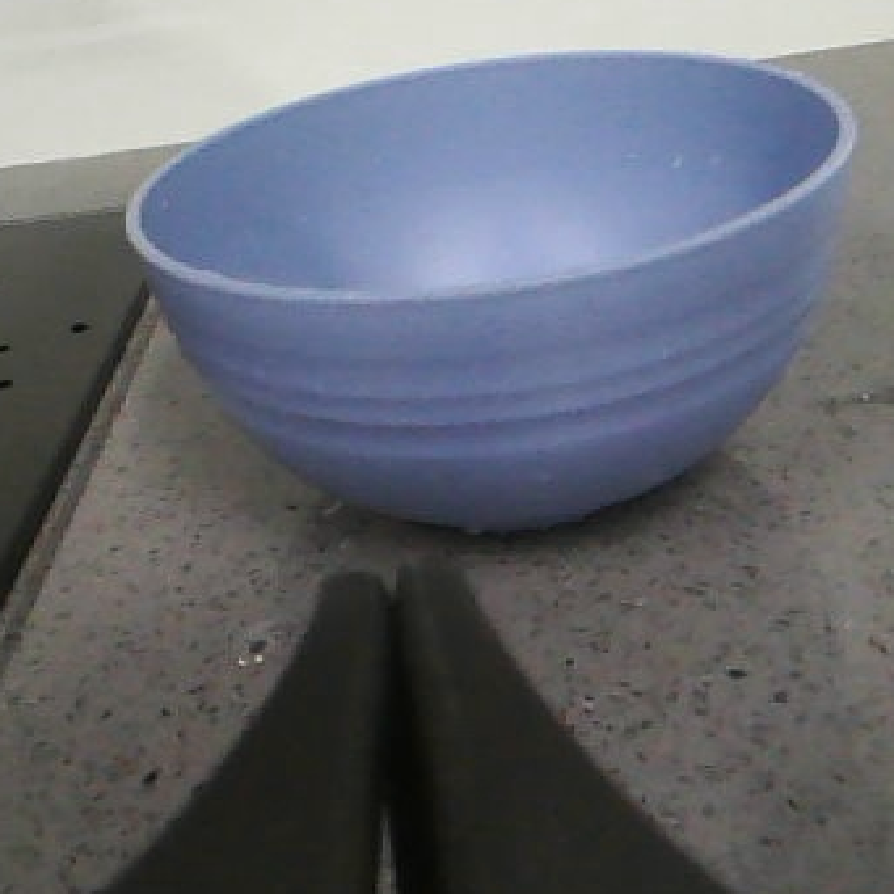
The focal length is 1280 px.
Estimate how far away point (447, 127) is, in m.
0.35
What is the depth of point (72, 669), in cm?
25.0
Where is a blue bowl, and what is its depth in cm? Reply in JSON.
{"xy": [486, 292], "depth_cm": 20.8}
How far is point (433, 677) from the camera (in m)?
0.09
